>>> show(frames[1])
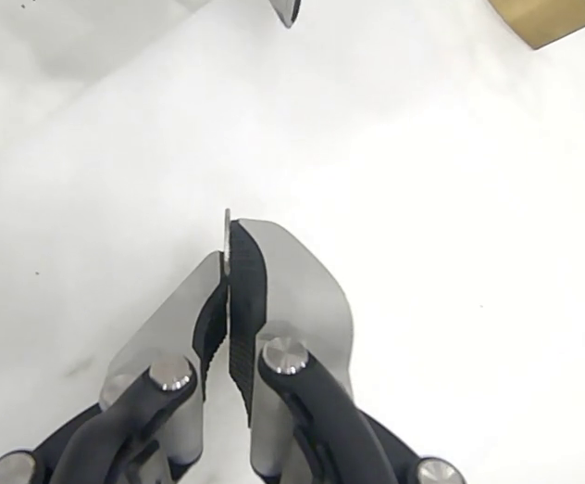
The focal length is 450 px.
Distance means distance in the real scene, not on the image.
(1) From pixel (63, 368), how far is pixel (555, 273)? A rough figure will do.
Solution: Roughly 23 cm.
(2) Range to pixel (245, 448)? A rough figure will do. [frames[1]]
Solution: Around 15 cm.
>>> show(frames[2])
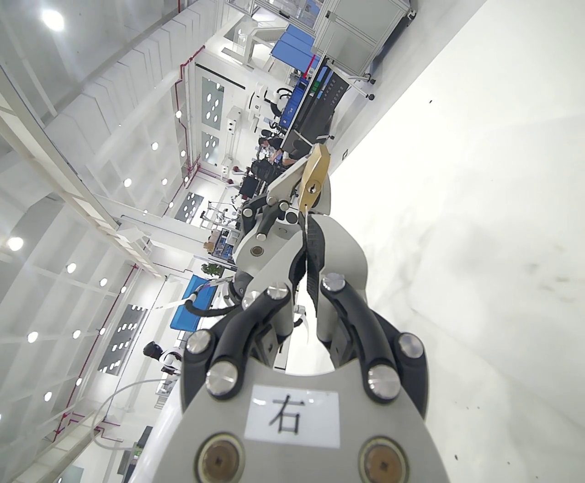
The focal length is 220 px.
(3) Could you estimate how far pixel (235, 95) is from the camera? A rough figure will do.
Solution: It's roughly 511 cm from the lens.
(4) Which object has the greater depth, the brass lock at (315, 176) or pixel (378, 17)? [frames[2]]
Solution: It would be pixel (378, 17).
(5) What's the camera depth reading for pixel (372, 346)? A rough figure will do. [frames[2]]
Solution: The camera is 6 cm from pixel (372, 346).
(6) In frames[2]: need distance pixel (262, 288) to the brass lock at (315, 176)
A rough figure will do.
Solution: The distance is about 10 cm.
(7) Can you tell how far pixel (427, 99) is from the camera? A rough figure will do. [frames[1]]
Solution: Roughly 21 cm from the viewpoint.
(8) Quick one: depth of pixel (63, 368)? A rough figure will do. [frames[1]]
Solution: Somewhere near 12 cm.
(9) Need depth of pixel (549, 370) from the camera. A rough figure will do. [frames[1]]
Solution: Estimated at 23 cm.
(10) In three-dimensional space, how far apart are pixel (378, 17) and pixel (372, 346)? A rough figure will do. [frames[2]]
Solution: Around 321 cm.
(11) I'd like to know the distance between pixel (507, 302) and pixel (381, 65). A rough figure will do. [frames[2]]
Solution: Somewhere around 313 cm.
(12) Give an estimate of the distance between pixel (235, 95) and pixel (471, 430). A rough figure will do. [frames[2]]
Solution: Looks like 616 cm.
